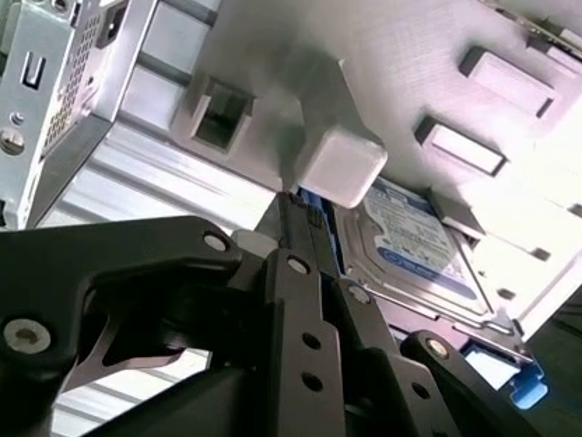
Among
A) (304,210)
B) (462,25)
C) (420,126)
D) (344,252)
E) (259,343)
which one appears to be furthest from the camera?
(420,126)

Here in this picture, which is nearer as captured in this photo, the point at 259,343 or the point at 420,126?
the point at 259,343

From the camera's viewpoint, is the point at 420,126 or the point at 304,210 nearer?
the point at 304,210

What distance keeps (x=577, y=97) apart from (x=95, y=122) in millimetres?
295

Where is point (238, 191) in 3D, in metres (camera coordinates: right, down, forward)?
(-0.037, -0.018, 0.384)

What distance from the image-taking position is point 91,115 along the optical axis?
1.117ft

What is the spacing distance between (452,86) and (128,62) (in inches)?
7.73

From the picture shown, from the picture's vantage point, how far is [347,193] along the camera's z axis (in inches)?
8.93

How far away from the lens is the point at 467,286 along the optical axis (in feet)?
0.940

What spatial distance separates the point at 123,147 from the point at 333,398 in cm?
31.6

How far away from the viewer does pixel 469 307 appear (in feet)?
0.876

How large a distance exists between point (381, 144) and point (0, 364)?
17.9cm

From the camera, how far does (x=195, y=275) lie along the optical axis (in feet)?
0.354

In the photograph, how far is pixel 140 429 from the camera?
6.9 cm

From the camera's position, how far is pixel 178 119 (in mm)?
356

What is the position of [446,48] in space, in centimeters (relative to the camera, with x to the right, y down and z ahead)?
(9.1, -9.9, 33.9)

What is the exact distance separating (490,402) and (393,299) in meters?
0.128

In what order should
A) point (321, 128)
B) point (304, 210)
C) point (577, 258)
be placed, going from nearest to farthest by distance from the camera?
1. point (304, 210)
2. point (321, 128)
3. point (577, 258)

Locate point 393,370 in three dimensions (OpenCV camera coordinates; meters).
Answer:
(0.018, 0.027, 0.098)

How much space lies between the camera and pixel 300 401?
78mm

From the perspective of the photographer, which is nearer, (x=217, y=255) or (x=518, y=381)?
(x=217, y=255)

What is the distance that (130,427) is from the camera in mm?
68

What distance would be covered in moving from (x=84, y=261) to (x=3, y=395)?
1.13 inches
